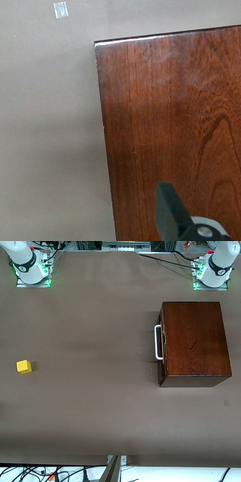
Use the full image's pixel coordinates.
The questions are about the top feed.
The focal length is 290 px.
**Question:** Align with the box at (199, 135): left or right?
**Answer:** Right

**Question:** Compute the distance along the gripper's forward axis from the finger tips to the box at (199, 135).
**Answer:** 0.216 meters

